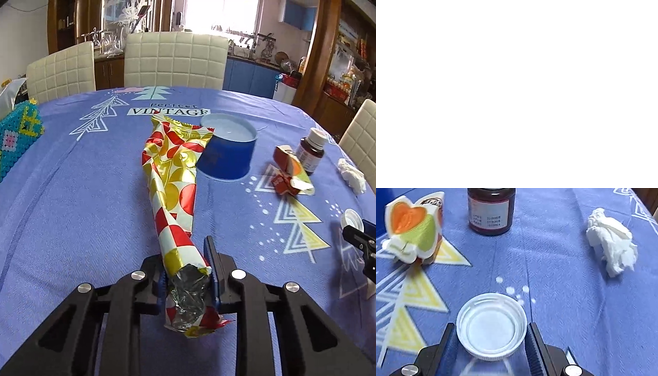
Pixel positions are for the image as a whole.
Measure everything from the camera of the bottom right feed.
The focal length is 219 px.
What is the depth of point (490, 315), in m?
0.125
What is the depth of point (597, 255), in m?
0.191
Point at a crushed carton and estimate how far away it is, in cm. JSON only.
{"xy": [414, 228], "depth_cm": 16.2}
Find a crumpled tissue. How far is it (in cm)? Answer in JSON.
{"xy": [612, 243], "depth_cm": 16.1}
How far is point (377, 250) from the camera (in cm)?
19.5
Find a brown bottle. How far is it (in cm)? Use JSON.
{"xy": [491, 198], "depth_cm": 17.7}
